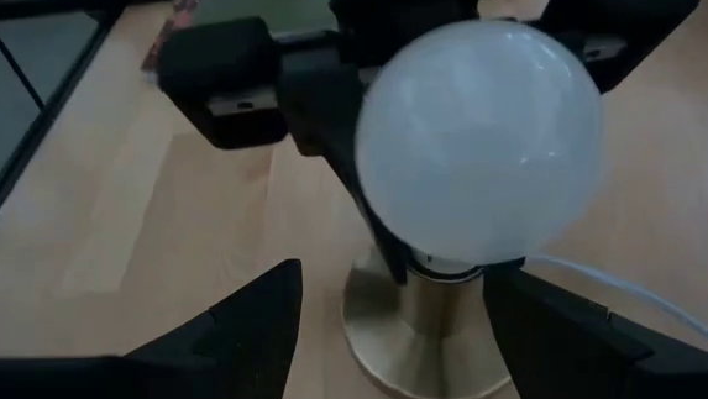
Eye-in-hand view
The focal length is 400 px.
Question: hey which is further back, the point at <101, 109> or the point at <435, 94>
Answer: The point at <101, 109>

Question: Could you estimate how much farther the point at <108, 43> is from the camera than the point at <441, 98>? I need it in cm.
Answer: 33.8 cm

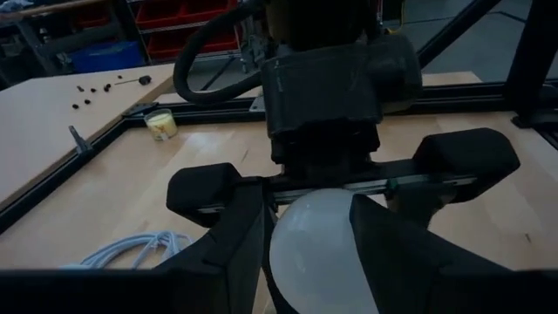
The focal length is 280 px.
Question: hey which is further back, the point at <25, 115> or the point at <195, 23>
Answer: The point at <195, 23>

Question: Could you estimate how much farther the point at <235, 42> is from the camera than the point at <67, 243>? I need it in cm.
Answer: 265.5 cm

